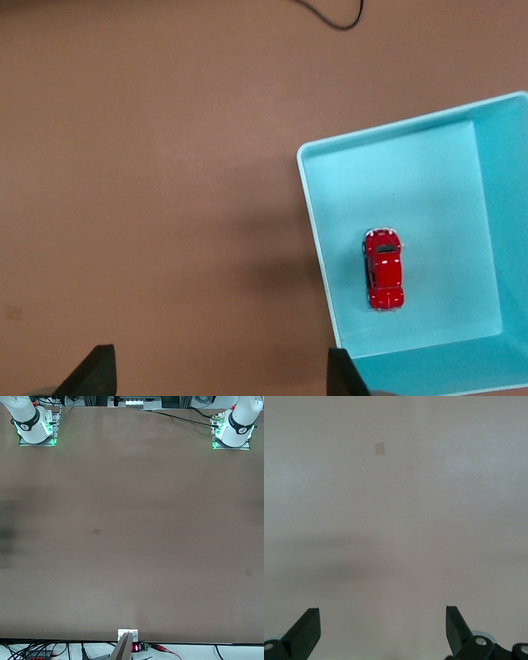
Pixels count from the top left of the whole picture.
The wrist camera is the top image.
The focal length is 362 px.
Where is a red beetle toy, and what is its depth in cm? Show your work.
Position in the image: (383, 269)
Endpoints: (381, 228), (386, 308)
Size in pixels = sqrt((386 - 381)^2 + (308 - 228)^2) = 80 px
Actual size ≈ 10.7 cm
Distance from the camera = focal length * actual size / size in pixels = 362 * 10.7 / 80 = 48.4 cm
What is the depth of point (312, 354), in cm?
52.6
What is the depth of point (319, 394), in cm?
53.4
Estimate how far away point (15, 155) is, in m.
0.525
